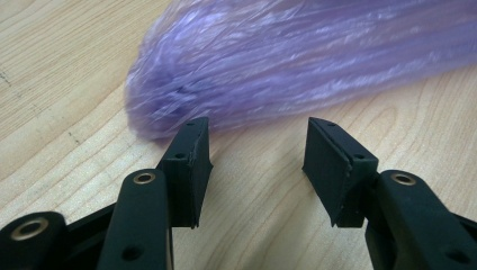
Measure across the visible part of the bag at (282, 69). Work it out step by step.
Physical span: about 17.6 cm
Edges: (131, 69), (452, 69)
Span in the image = 452 - 131 = 321 px
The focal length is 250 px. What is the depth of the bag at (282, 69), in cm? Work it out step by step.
Distance from the camera = focal length * physical span / span in the image = 250 * 17.6 / 321 = 13.7 cm
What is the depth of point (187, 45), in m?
0.133
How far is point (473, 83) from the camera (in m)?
0.130
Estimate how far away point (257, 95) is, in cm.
11.6
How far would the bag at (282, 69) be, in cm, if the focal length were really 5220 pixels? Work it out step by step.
Distance from the camera = focal length * physical span / span in the image = 5220 * 17.6 / 321 = 286.2 cm
